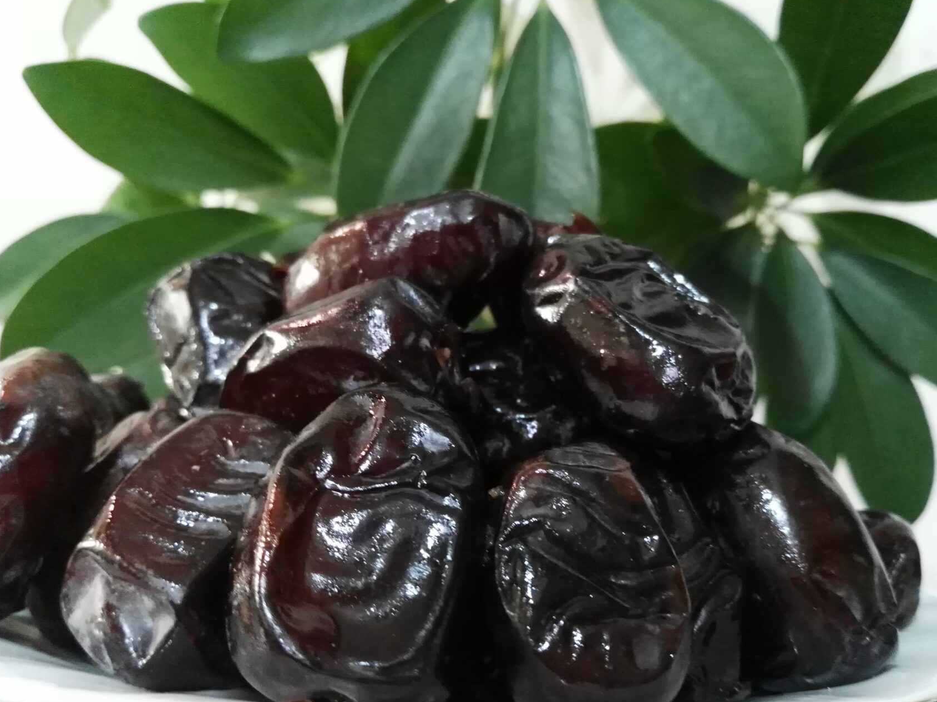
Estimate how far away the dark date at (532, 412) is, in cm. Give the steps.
Edges: (466, 331), (528, 456)
True size ~ 2.3 cm
Apparent size = sqrt((528 - 466)**2 + (456 - 331)**2) = 140 px
Focal length ~ 860 px
Distance = focal length * true size / apparent size = 860 * 2.3 / 140 = 14.1 cm
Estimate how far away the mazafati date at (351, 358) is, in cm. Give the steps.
Edges: (220, 395), (458, 330)
True size ~ 3.6 cm
Apparent size = sqrt((458 - 220)**2 + (395 - 330)**2) = 247 px
Distance = focal length * true size / apparent size = 860 * 3.6 / 247 = 12.5 cm
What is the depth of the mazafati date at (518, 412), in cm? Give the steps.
Edges: (473, 331), (534, 455)
True size ~ 2.3 cm
Apparent size = sqrt((534 - 473)**2 + (455 - 331)**2) = 138 px
Distance = focal length * true size / apparent size = 860 * 2.3 / 138 = 14.3 cm
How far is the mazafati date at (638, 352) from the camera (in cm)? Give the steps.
Edges: (531, 263), (743, 428)
True size ~ 3.8 cm
Apparent size = sqrt((743 - 531)**2 + (428 - 263)**2) = 269 px
Distance = focal length * true size / apparent size = 860 * 3.8 / 269 = 12.1 cm
